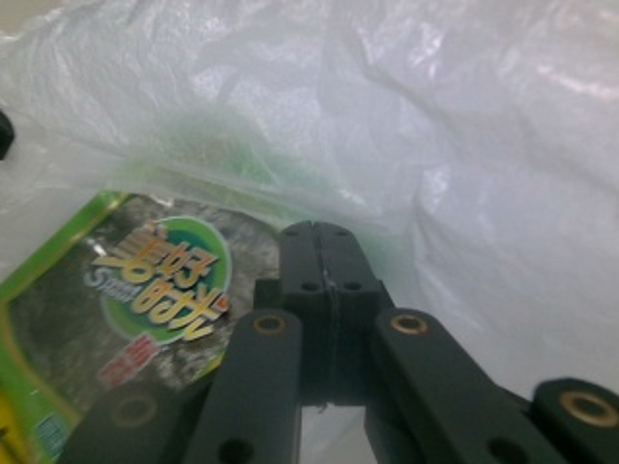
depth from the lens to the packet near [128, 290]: 0.152 meters
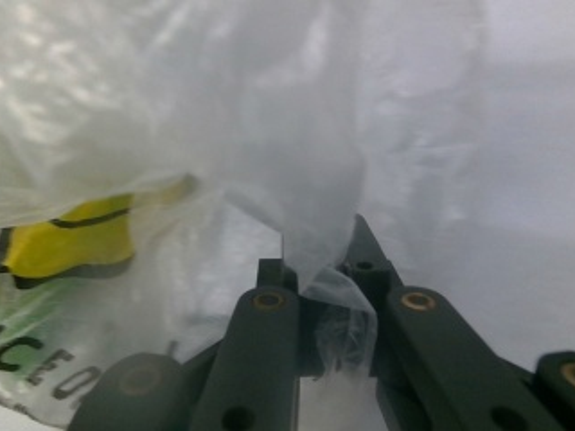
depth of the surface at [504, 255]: 0.118 meters
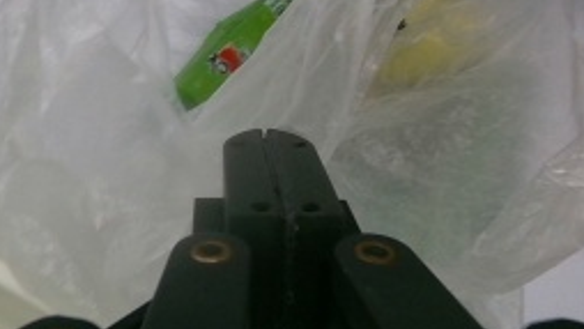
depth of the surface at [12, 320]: 0.166 meters
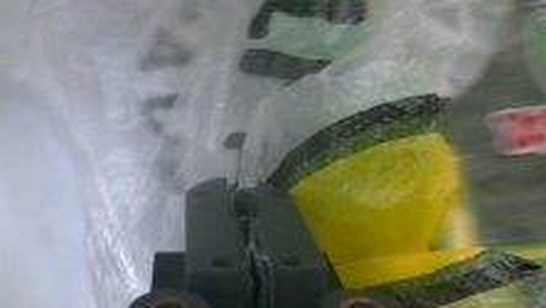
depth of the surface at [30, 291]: 0.126 meters
